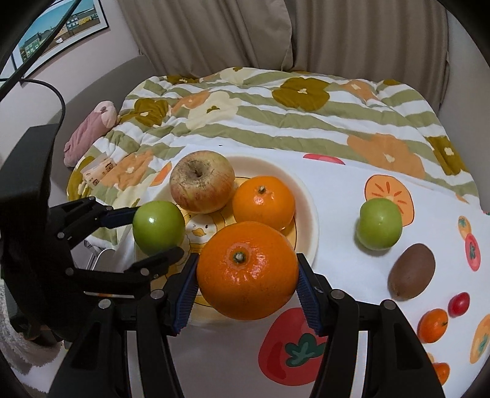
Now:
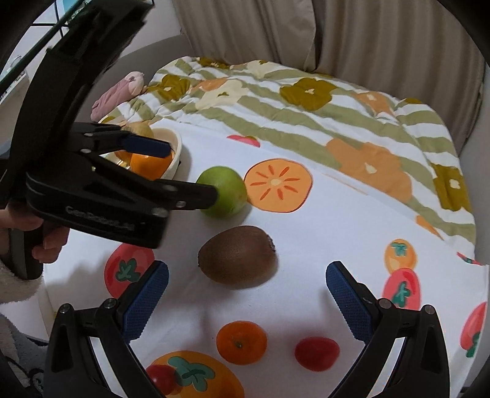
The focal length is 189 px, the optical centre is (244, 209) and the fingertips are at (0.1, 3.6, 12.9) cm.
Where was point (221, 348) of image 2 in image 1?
[426, 335]
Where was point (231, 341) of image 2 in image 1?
[437, 325]
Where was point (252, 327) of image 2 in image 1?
[439, 310]
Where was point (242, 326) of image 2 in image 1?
[436, 313]
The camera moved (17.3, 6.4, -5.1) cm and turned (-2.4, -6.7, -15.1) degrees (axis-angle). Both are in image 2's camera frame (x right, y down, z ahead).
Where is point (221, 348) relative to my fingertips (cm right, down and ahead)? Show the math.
In image 1: (426, 335)
Lens distortion: too large to triangulate
Estimated depth ≈ 11.3 cm
Right of the camera ≈ -1.7 cm
Down from the camera ≈ 10.5 cm
From the fingertips = (right, down, depth) − fingertips = (-1.7, 10.5, 11.3) − (0.1, 3.6, 12.9) = (-1.8, 6.9, -1.6) cm
Between the fingers? no
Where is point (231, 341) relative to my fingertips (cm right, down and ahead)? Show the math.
In image 1: (437, 325)
Lens distortion: too large to triangulate
Estimated depth ≈ 11.2 cm
Right of the camera ≈ -1.0 cm
Down from the camera ≈ 9.6 cm
From the fingertips = (right, down, depth) − fingertips = (-1.0, 9.6, 11.2) − (0.1, 3.6, 12.9) = (-1.1, 6.0, -1.7) cm
Between the fingers? no
